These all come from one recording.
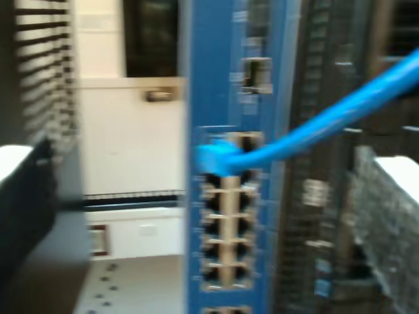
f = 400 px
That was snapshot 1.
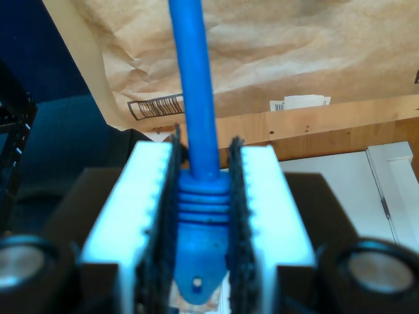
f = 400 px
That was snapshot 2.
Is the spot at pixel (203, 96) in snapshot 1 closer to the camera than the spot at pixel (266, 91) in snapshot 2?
yes
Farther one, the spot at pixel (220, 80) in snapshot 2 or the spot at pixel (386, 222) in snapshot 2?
the spot at pixel (386, 222) in snapshot 2
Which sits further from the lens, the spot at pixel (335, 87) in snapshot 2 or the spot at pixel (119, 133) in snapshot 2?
the spot at pixel (119, 133) in snapshot 2
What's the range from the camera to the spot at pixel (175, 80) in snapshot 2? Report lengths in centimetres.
50cm
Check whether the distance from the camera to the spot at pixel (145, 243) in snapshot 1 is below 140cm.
no
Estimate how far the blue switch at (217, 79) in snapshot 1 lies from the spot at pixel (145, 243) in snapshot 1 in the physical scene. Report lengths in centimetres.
199cm
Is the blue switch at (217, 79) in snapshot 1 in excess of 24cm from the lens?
no
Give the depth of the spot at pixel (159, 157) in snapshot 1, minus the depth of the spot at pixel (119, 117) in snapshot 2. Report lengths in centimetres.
176cm
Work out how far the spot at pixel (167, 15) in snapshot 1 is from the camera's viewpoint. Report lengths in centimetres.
212cm
